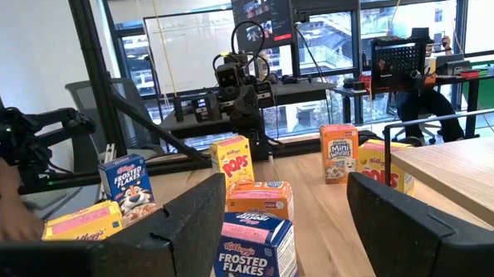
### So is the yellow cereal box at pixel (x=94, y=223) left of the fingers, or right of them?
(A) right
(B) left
B

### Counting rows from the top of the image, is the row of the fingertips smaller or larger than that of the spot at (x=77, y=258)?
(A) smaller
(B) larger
A

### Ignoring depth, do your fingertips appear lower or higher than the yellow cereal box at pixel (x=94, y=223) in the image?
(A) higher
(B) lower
A

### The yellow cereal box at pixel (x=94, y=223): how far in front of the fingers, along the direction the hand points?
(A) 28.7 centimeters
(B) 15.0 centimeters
B

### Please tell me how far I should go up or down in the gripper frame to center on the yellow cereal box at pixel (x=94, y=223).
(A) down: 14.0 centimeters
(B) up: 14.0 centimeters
A

